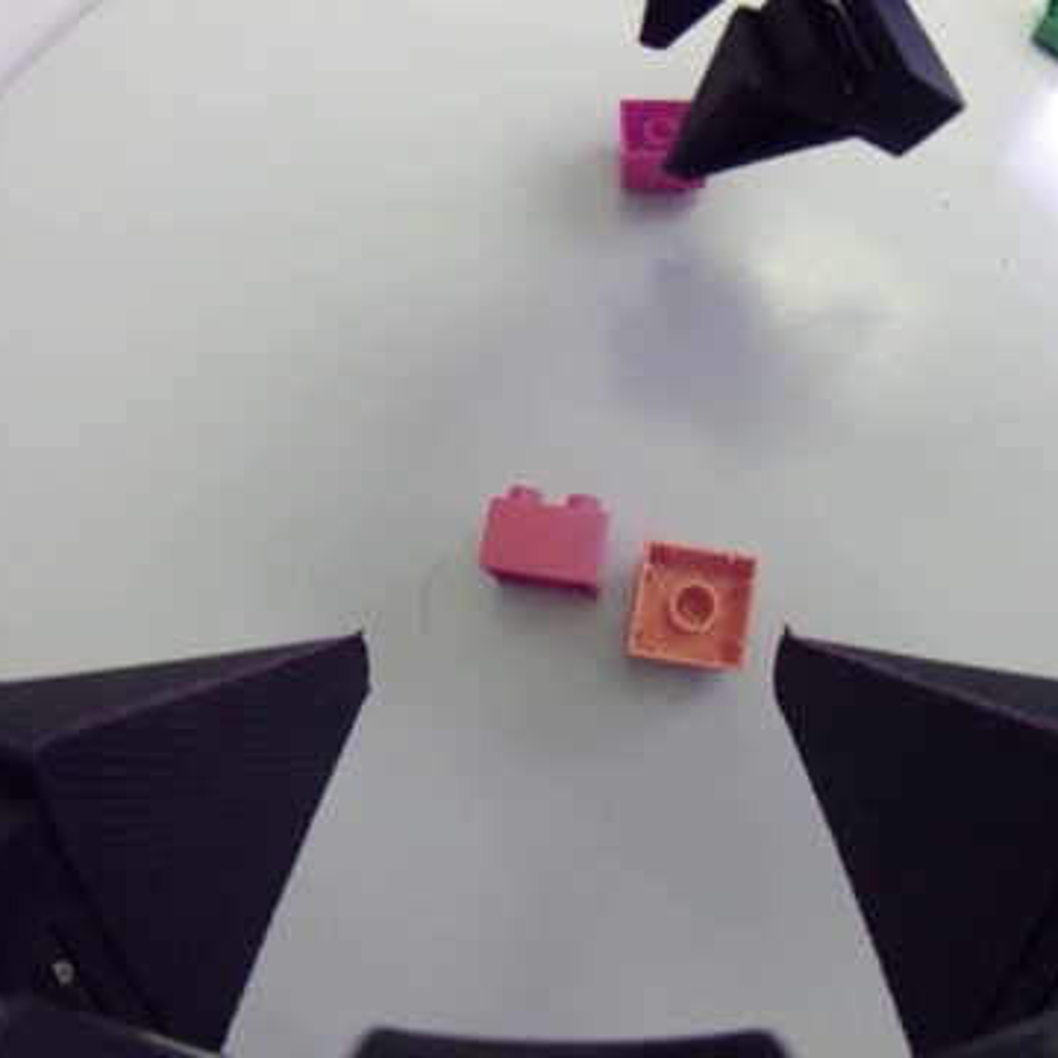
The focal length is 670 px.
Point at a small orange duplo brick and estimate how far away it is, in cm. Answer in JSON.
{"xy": [692, 615], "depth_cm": 17.9}
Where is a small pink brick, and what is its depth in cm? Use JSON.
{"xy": [650, 116], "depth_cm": 22.6}
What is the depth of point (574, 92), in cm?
25.4
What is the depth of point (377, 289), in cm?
23.1
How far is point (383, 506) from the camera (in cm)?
20.8
